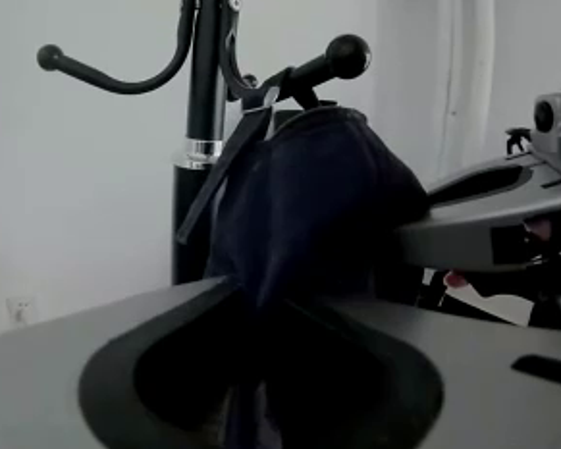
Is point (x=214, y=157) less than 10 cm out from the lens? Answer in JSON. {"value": false}
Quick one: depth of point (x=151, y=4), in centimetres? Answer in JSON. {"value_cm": 60.7}
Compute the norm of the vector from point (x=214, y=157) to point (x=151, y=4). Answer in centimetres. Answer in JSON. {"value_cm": 73.5}
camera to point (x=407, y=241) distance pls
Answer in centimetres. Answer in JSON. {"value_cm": 14.4}
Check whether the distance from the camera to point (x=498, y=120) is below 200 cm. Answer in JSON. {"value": true}
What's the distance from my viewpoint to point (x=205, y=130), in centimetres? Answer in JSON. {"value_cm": 21.6}
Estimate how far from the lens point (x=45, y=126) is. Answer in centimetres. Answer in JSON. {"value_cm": 58.3}
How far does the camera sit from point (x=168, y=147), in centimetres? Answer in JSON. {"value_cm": 82.3}
